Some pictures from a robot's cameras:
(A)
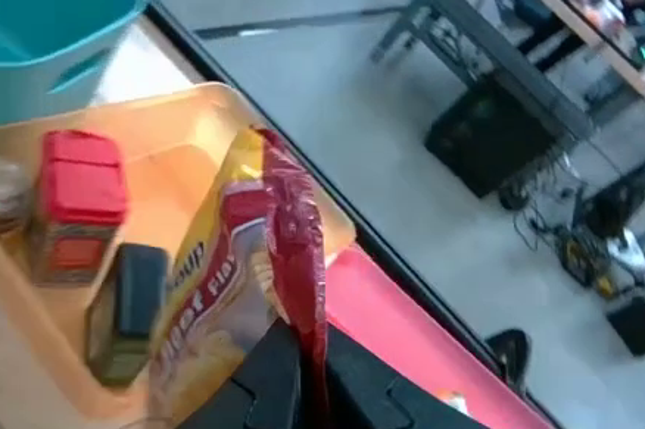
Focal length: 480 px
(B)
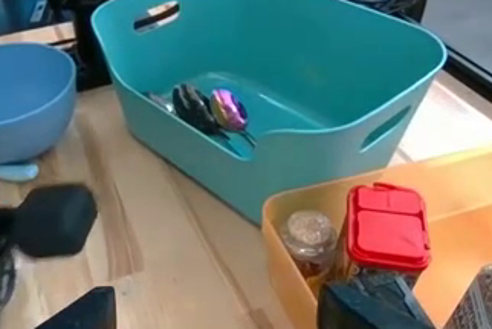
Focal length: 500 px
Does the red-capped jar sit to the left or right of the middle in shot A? left
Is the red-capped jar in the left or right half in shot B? right
